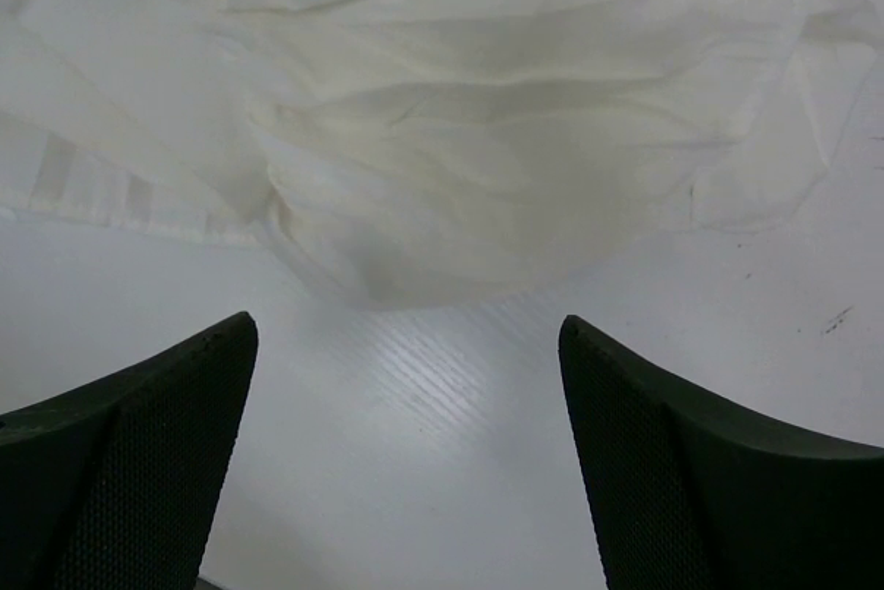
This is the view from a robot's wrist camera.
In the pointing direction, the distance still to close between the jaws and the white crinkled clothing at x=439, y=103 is 0.11m.
